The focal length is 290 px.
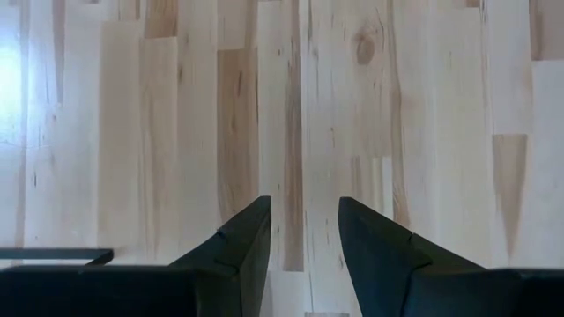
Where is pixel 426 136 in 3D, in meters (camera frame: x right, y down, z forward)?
(0.141, -0.024, 0.280)

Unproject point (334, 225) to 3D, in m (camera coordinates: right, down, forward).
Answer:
(0.050, 0.065, 0.284)

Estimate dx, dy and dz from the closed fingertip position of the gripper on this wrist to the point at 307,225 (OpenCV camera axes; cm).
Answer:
(1.4, 4.6, 17.7)

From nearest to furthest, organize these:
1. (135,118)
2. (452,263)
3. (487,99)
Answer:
(452,263)
(487,99)
(135,118)

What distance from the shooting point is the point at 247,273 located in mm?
62

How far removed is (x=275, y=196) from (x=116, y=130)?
7.48 inches

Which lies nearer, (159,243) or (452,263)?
(452,263)

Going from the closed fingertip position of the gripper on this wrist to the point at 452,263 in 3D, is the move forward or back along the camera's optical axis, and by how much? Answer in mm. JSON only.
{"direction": "back", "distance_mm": 49}

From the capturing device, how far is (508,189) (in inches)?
10.63

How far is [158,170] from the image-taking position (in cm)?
30.5

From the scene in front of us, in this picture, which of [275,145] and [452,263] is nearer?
[452,263]

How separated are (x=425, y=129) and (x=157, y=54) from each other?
294 mm

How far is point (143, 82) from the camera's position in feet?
1.024

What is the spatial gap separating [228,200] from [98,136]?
16.5 centimetres

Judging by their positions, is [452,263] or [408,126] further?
[408,126]

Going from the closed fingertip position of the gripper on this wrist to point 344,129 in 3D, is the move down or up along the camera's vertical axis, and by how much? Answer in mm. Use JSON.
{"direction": "up", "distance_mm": 51}

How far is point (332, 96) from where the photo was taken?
0.954 ft

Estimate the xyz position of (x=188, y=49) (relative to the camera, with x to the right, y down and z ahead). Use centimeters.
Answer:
(-10.4, -12.1, 30.9)

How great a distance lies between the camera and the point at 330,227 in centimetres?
28.5

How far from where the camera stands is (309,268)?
0.285 meters

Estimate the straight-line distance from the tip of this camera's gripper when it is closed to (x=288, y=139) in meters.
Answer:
0.188

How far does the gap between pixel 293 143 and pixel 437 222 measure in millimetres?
161

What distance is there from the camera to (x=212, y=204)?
0.298 metres

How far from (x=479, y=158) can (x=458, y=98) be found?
2.43 inches

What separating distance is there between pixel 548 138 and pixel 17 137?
0.560 metres

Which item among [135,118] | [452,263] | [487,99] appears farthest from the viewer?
[135,118]

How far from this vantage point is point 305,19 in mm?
297
